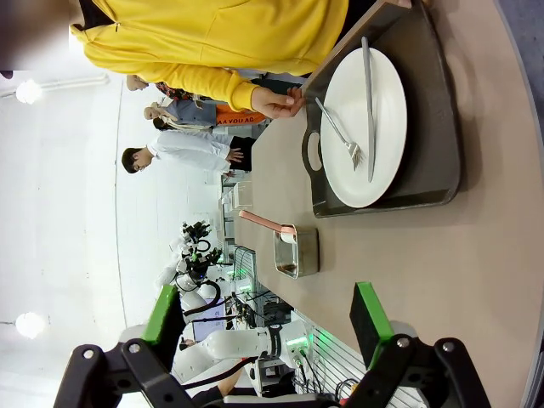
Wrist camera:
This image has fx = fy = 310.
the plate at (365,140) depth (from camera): 47 centimetres
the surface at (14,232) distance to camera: 342 centimetres
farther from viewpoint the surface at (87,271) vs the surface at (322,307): The surface at (87,271)
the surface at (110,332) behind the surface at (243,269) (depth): 118 centimetres
